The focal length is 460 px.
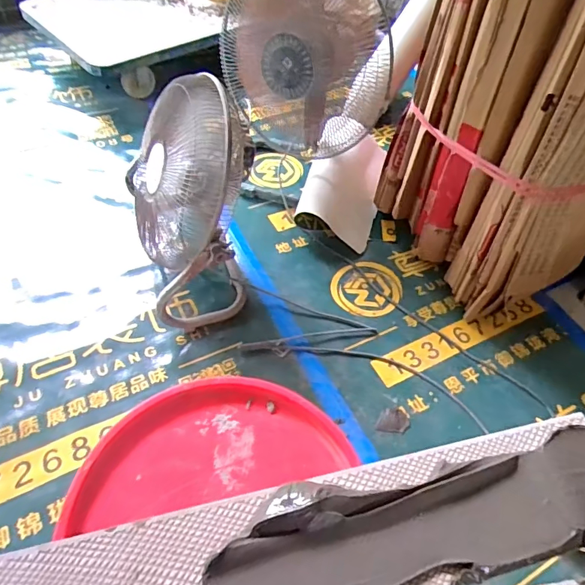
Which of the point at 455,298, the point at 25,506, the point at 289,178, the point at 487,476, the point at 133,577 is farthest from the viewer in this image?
the point at 289,178

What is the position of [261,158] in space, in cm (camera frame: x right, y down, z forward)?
(-9.3, -39.5, 135.7)

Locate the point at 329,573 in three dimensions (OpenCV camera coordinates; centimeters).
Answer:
(3.4, 25.5, 41.7)

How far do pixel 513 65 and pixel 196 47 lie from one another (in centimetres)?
124.4

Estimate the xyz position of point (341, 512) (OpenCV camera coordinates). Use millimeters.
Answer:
(47, 210, 440)

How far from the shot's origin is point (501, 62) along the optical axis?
76.9 centimetres

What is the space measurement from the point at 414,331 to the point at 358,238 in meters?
0.290

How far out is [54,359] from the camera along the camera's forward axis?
3.033 ft

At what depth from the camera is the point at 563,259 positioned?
0.985 m

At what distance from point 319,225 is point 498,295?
0.454 metres

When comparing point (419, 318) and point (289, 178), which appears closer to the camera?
point (419, 318)

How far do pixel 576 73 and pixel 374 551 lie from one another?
710 millimetres

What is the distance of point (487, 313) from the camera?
1040 mm

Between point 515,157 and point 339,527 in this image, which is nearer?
point 339,527

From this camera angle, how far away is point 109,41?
1.491 m

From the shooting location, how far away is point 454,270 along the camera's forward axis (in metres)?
1.049

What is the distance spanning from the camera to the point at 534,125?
2.528ft

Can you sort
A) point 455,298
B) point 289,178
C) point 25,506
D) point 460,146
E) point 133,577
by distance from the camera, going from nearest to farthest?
1. point 133,577
2. point 25,506
3. point 460,146
4. point 455,298
5. point 289,178

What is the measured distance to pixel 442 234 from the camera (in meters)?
1.028

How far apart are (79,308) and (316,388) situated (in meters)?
0.533

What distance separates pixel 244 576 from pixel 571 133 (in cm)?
76.9

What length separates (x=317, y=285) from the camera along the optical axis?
3.589 ft
